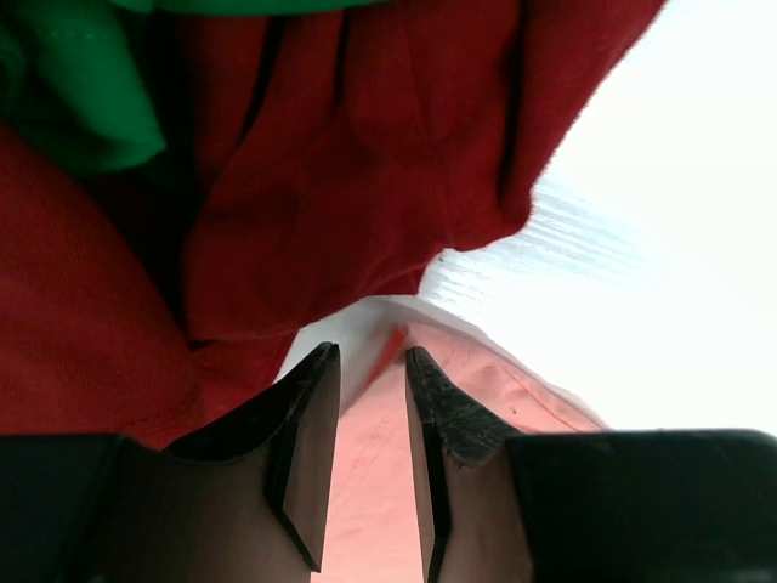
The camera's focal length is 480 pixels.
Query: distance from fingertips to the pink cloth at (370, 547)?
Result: around 12 cm
